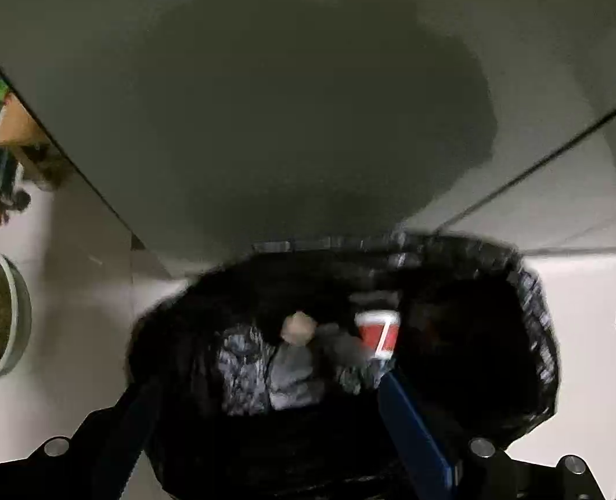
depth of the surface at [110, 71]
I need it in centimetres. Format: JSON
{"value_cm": 13.2}
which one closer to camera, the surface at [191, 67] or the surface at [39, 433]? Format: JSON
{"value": "surface at [191, 67]"}
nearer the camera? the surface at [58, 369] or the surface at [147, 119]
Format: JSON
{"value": "surface at [147, 119]"}
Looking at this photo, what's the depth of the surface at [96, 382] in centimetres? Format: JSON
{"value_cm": 55.5}
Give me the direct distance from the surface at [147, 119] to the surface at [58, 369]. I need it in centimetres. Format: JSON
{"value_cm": 61.9}
